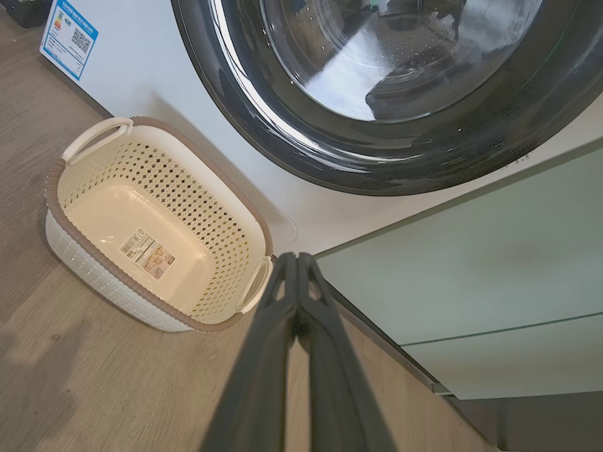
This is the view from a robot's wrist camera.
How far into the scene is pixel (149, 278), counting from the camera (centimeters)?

50.5 cm

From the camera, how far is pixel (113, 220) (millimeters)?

497 mm

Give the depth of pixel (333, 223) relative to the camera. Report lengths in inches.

23.1 in

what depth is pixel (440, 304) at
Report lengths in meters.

0.696 m

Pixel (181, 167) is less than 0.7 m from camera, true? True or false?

True

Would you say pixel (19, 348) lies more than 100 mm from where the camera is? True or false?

True

